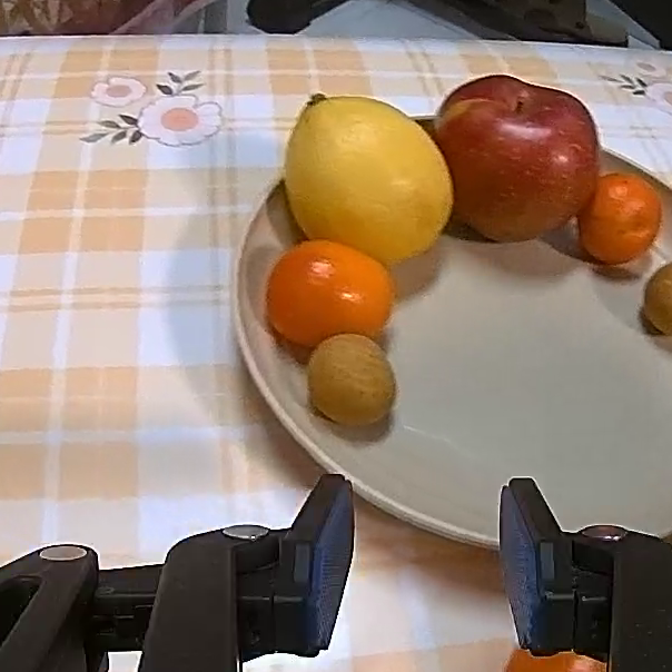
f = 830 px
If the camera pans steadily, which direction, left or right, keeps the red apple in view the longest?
right
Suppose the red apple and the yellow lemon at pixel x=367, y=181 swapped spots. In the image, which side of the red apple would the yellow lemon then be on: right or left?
right
